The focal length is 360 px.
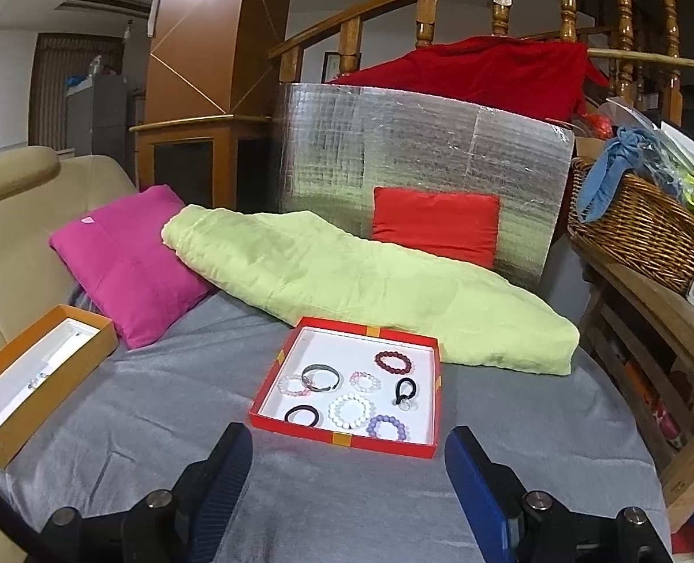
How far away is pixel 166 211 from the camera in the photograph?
2.614ft

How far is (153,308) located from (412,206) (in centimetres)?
82.4

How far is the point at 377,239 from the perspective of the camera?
1.157m

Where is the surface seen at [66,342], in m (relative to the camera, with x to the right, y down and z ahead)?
(-0.583, 0.100, 0.560)

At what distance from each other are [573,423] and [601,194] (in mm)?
519

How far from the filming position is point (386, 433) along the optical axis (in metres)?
0.467

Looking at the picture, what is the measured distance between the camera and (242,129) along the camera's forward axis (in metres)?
1.064

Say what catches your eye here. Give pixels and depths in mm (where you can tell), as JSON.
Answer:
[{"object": "grey cloth", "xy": [369, 535], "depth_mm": 323}, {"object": "grey bangle", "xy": [321, 377]}, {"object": "green blanket", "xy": [369, 286], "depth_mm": 713}, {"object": "black tie", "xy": [405, 389]}, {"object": "red tray", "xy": [340, 436], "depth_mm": 442}, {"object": "white bead bracelet", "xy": [351, 411]}]

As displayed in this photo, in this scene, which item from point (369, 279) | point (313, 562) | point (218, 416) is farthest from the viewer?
point (369, 279)

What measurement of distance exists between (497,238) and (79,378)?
1222mm

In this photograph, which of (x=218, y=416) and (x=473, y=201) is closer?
(x=218, y=416)

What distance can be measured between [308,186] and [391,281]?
2.174 feet

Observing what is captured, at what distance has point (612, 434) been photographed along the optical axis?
18.88 inches

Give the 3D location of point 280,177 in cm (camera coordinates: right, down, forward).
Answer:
(-23.9, -38.5, 124.4)

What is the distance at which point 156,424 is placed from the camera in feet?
1.435

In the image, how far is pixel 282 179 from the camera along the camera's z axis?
1.246 metres

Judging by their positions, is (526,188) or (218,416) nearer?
(218,416)

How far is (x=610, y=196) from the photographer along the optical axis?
2.111 feet
